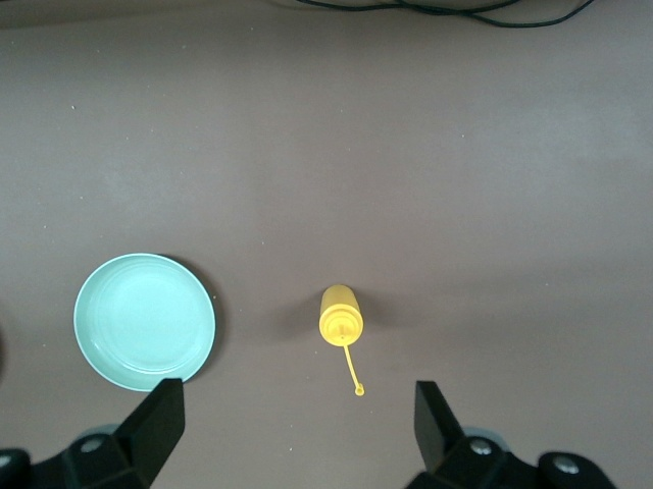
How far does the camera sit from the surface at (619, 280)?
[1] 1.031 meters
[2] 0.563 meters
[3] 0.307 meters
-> [2] 0.563 meters
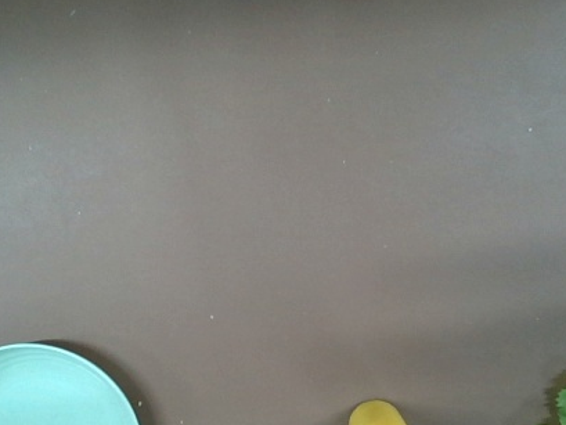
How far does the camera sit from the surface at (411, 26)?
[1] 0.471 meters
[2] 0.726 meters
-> [1] 0.471 meters
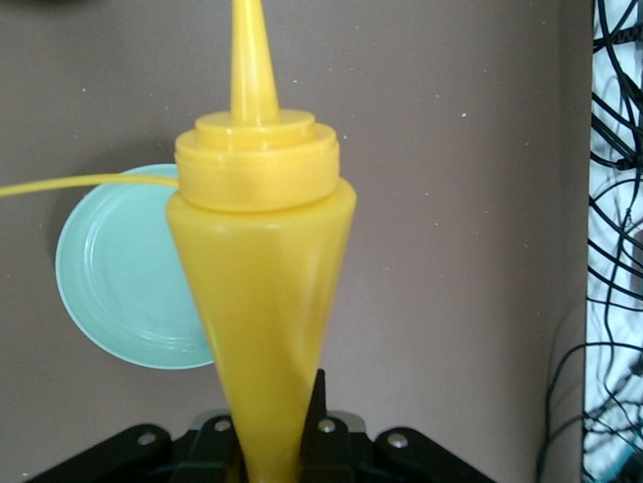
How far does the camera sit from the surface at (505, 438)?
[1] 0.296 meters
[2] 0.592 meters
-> [2] 0.592 meters
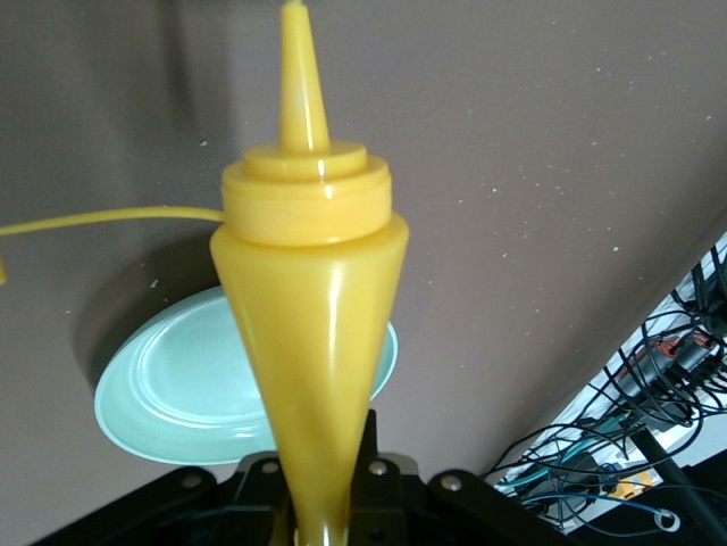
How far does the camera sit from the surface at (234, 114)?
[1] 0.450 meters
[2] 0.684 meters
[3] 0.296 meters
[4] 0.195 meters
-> [4] 0.195 meters
